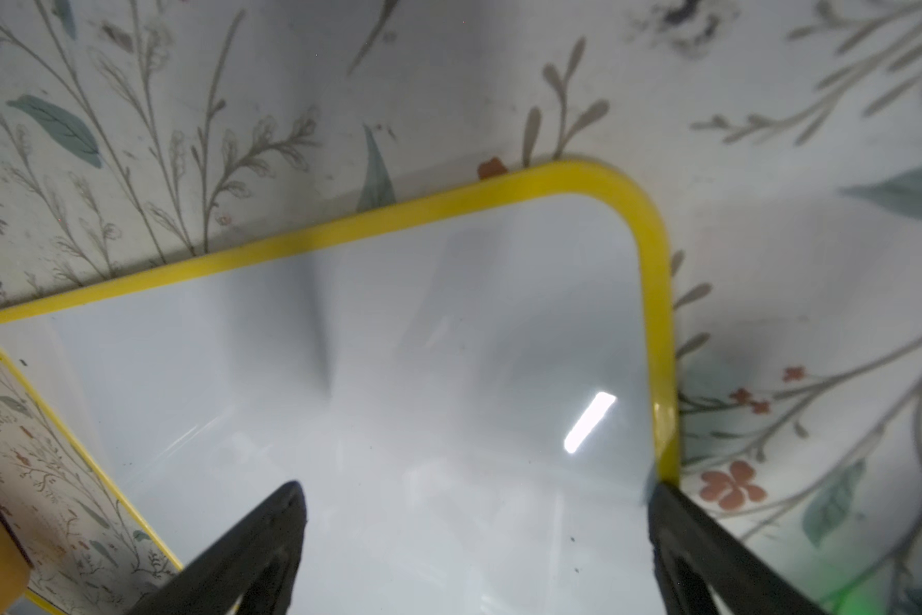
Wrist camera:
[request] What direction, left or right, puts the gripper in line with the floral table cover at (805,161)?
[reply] Right.
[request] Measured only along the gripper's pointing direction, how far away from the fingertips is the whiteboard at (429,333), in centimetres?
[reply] 2.5 cm.
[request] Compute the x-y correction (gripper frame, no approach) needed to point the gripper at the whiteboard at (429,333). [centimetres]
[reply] Left by 1.6 cm, then up by 3.5 cm.
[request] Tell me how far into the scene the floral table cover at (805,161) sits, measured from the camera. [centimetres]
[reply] 6.3 cm.
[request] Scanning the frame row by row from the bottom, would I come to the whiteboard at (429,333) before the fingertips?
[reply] No.
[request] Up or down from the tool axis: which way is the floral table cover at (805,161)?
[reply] Up.
